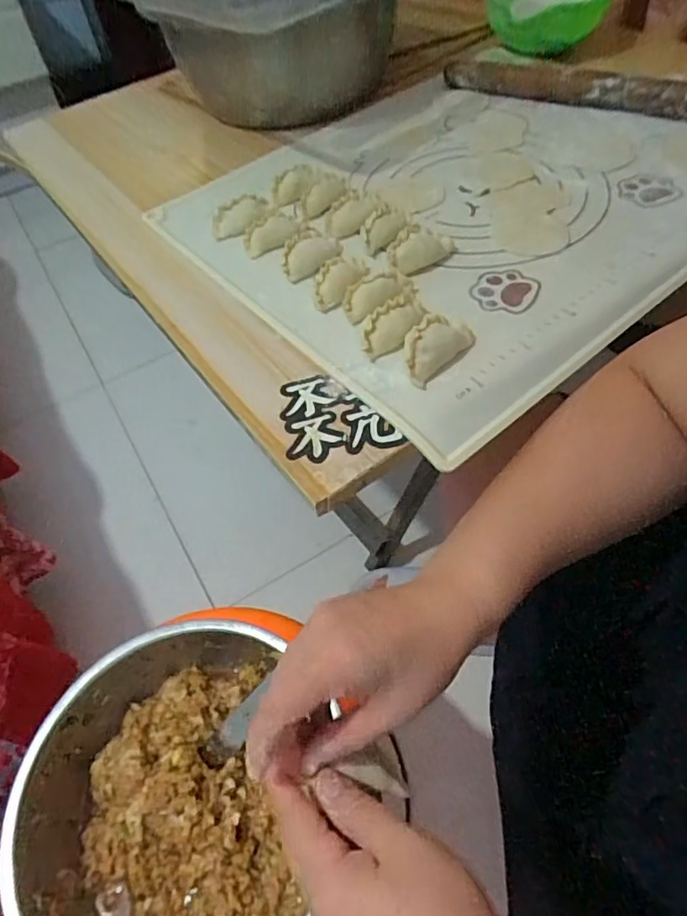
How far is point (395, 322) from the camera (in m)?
0.380
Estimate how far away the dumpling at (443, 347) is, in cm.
37.3
